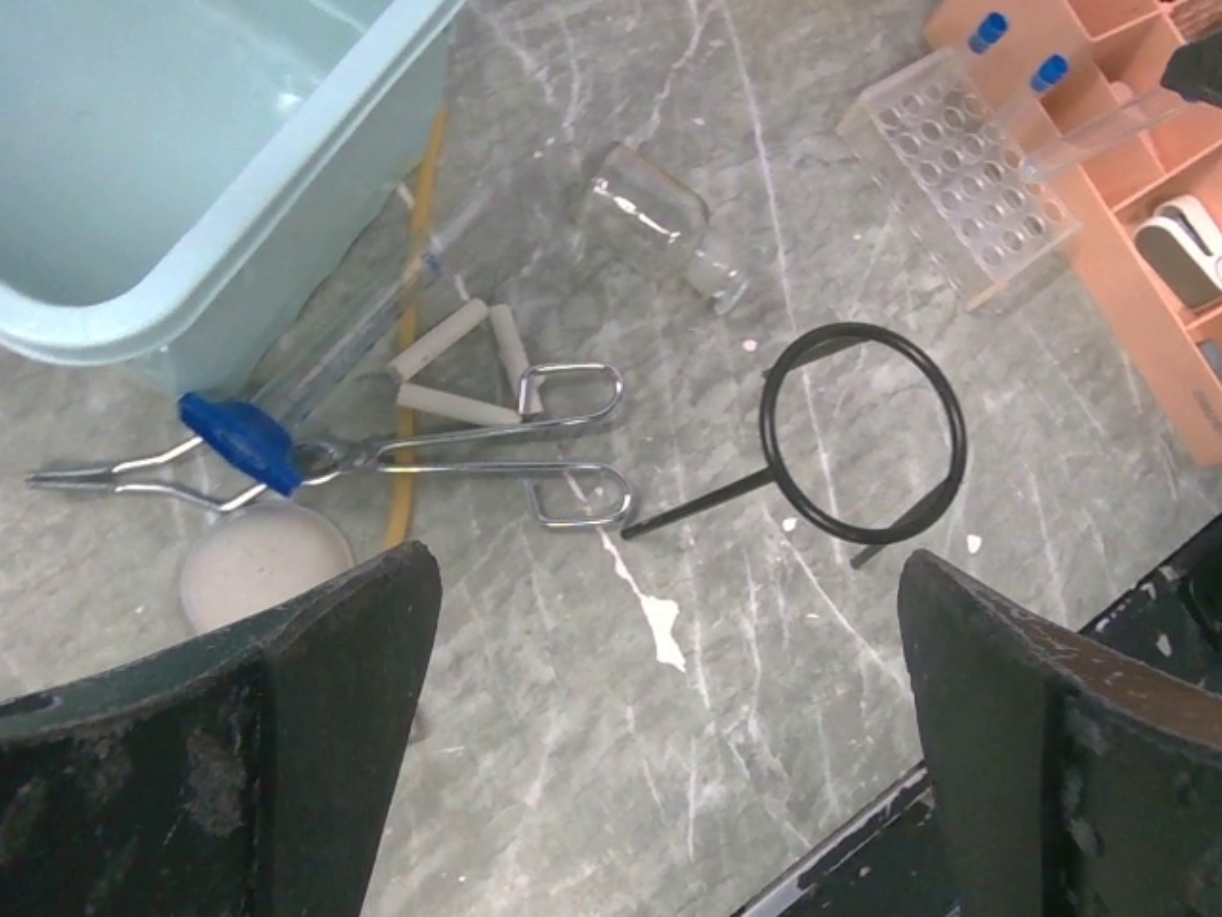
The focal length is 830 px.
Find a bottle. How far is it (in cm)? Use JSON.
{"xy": [644, 214], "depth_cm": 39.7}
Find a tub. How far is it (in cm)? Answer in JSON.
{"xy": [153, 148], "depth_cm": 36.3}
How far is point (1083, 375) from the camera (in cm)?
49.0
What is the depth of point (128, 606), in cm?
32.4
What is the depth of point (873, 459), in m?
0.44
